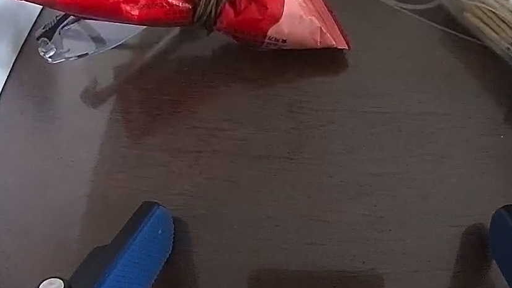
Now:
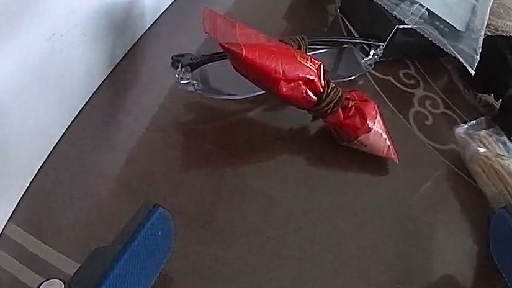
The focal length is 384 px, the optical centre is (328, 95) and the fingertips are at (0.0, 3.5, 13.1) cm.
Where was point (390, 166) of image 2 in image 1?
[347, 56]
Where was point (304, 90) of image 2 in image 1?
[164, 1]
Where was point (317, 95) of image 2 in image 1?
[189, 0]
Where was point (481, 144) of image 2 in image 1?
out of view
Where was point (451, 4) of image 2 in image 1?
out of view
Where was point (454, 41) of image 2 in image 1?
out of view
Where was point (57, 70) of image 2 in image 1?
out of view
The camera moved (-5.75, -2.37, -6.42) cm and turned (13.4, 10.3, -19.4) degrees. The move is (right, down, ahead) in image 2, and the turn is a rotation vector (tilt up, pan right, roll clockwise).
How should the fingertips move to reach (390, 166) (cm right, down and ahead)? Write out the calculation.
Match in image 1: (347, 56)
Lens distortion: small
Corrected for the turn = (347, 56) rotated by (-13.4, -10.3, 19.4) degrees = (275, 142)
Parallax in x = 275 - 390 = -115 px
Pixels from centre = 275 - 328 = -53 px
Depth = (focal length * move right - pixels from centre * move ahead) / parallax = (384 * (-5.75) - (-53) * (-6.42)) / (-115) = (-2208 - 340.26) / (-115) = -2548.26 / (-115) = 22.2 cm
Right of the camera = (x - centre x) * depth / focal length = (390 - 328) * 22.2 / 384 = 3.6 cm
Down from the camera = (y - centre y) * depth / focal length = (166 - 95) * 22.2 / 384 = 4.1 cm
Offset = (right, down, depth) - fingertips = (3.6, 4.1, 22.2) - (0.0, 3.5, 13.1) = (3.6, 0.6, 9.1) cm
Would closing now pinch that exact spot? no
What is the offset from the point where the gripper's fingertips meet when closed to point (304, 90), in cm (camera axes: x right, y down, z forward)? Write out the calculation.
Match in image 1: (164, 1)
Lens distortion: noticeable, but triangulation still works here
Corrected for the turn = (164, 1) rotated by (-13.4, -10.3, 19.4) degrees = (115, 24)
Parallax in x = 115 - 304 = -189 px
Pixels from centre = 115 - 328 = -213 px
Depth = (focal length * move right - pixels from centre * move ahead) / parallax = (384 * (-5.75) - (-213) * (-6.42)) / (-189) = (-2208 - 1367.46) / (-189) = -3575.46 / (-189) = 18.9 cm
Right of the camera = (x - centre x) * depth / focal length = (304 - 328) * 18.9 / 384 = -1.2 cm
Down from the camera = (y - centre y) * depth / focal length = (90 - 95) * 18.9 / 384 = -0.2 cm
Offset = (right, down, depth) - fingertips = (-1.2, -0.2, 18.9) - (0.0, 3.5, 13.1) = (-1.2, -3.7, 5.8) cm
Would closing now pinch that exact spot? no
